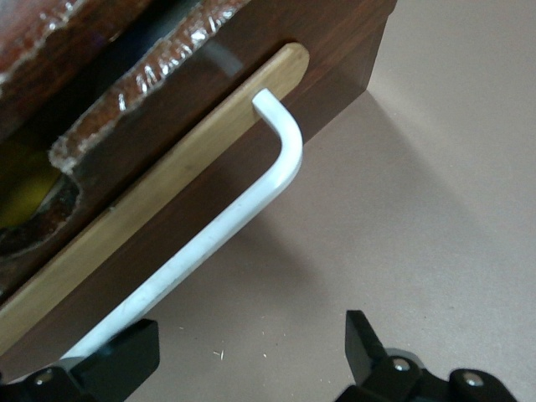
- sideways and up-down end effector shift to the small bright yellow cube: left 0.069 meters / up 0.069 meters
